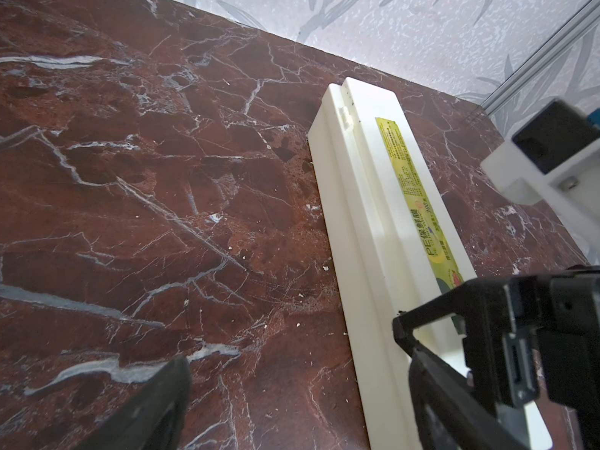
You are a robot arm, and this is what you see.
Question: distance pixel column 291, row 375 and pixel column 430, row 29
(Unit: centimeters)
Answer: Roughly 68.2 centimeters.

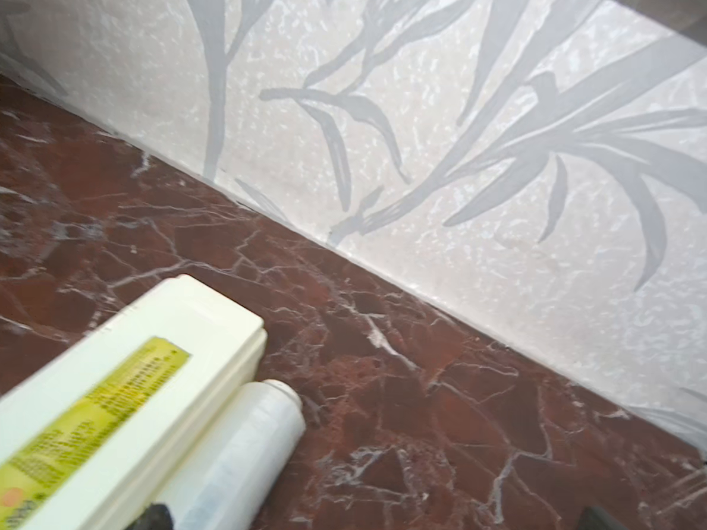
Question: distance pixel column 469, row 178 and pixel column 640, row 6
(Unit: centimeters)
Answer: Roughly 20.8 centimeters.

